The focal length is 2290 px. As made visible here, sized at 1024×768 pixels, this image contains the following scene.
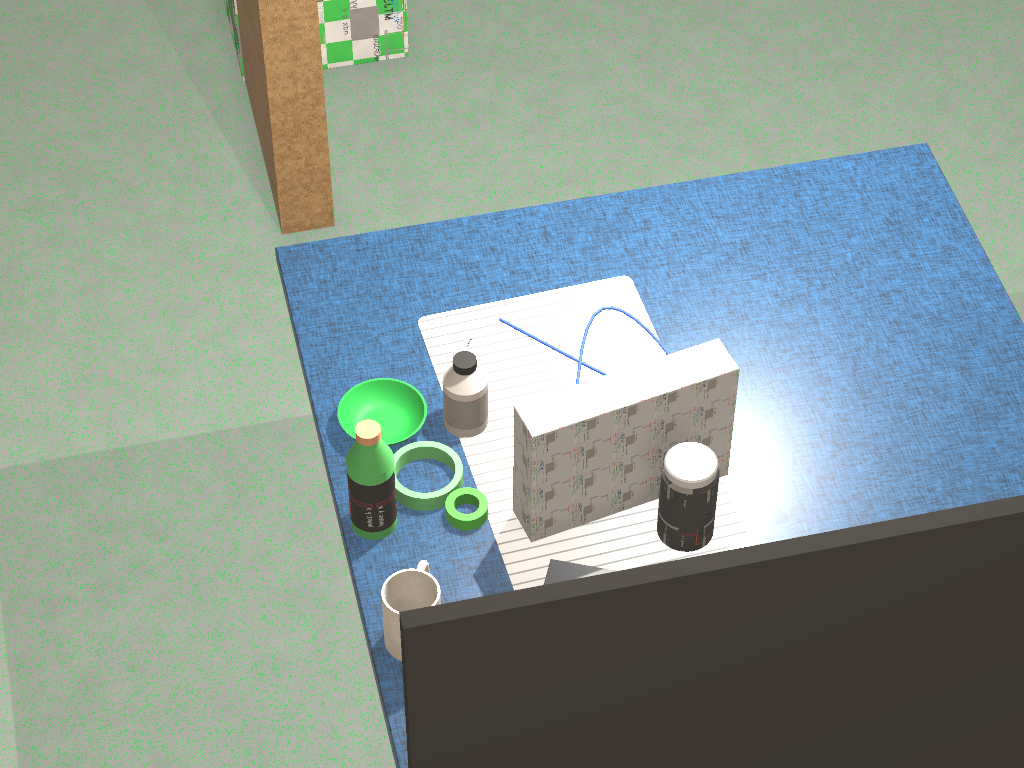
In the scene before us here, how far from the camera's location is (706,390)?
2.73 m

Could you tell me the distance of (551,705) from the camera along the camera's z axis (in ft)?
7.46

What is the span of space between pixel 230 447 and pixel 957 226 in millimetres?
1459

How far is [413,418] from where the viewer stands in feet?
9.60

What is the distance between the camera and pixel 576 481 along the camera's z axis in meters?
2.75

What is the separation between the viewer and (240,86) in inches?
185.65

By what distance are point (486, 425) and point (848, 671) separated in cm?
72.7

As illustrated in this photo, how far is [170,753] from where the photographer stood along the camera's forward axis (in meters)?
3.63

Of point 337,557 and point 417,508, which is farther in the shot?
point 337,557

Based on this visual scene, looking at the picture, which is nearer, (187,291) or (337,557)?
(337,557)

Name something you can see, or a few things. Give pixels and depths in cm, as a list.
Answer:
- box (618, 437): 272.4 cm
- bowl (384, 407): 294.5 cm

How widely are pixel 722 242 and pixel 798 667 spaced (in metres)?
0.96

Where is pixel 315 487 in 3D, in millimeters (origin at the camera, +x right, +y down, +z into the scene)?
(-343, 181, 3995)

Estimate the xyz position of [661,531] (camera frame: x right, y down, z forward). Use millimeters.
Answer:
(182, 179, 2785)

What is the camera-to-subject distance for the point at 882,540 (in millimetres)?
2198

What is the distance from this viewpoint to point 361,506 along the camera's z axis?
2.76m

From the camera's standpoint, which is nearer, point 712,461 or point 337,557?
point 712,461

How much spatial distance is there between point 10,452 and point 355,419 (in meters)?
1.32
